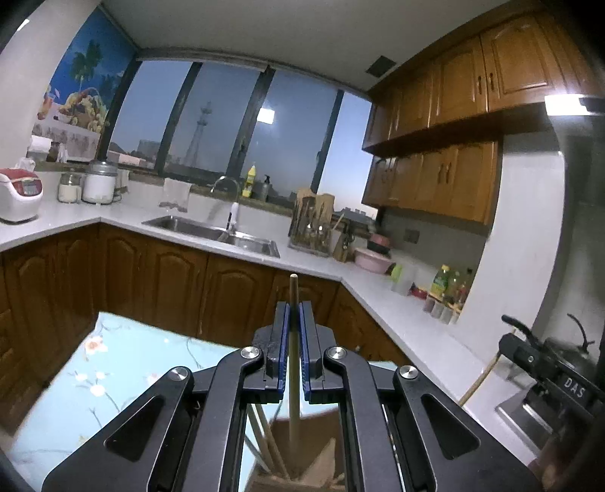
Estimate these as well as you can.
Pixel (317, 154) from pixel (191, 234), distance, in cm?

118.2 centimetres

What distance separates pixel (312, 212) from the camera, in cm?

151.7 centimetres

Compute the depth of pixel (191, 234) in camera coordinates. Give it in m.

1.261 metres

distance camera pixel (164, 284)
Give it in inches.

44.1 inches

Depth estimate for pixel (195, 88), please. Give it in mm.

1530 millimetres

